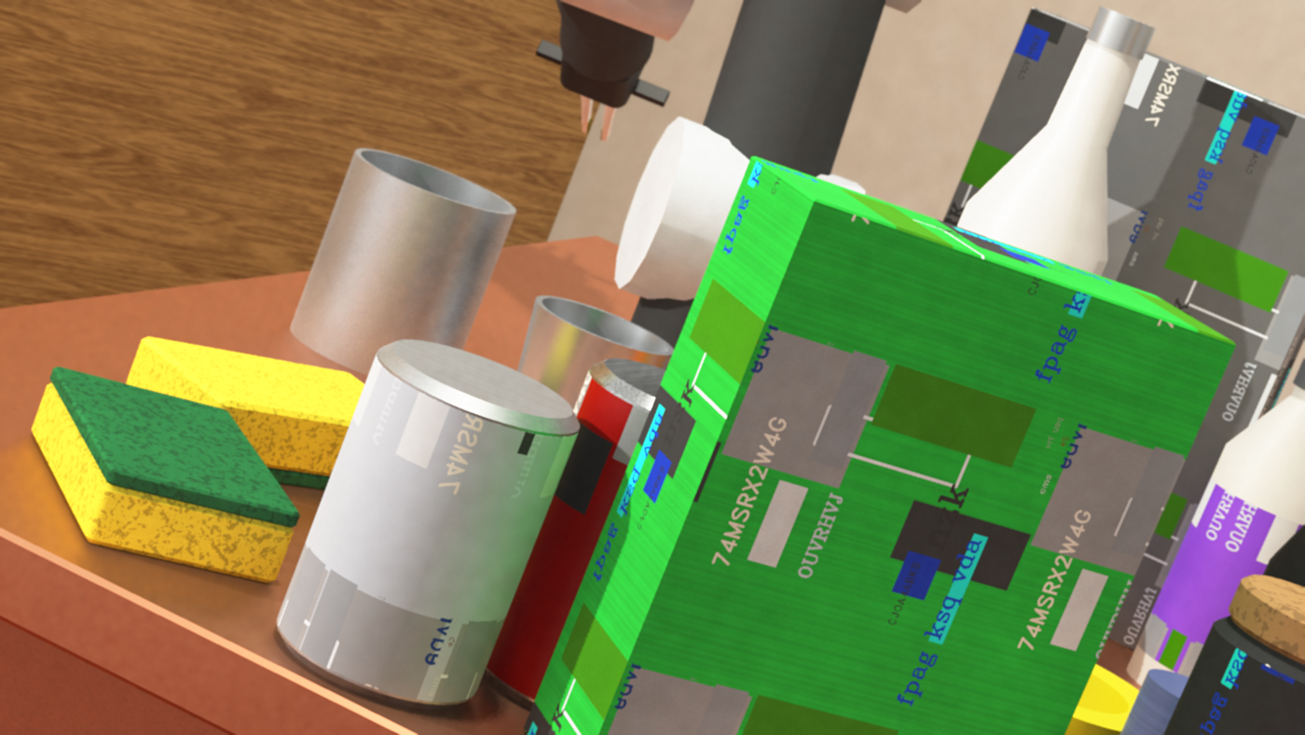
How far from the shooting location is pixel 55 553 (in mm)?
937

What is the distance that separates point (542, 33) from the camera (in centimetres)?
476.8

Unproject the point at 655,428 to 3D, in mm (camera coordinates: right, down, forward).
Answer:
(1, 21, 915)

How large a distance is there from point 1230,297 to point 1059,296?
1.717 ft

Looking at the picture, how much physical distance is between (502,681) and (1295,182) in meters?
0.591

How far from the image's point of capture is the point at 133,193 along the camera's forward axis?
14.135 feet

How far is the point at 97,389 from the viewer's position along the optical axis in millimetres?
1042

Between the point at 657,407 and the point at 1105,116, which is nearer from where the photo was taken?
the point at 657,407

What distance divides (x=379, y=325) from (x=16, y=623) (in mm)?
434

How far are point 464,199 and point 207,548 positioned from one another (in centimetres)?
47.2

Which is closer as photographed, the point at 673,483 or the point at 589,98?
the point at 673,483

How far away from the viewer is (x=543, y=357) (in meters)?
1.221

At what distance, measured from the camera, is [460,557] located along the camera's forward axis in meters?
0.908

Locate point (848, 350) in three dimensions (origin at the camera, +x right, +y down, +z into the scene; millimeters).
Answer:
(63, -6, 874)

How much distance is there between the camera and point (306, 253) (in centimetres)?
460.3

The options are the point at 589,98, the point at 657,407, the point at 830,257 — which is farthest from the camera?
the point at 589,98

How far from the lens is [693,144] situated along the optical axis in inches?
52.10

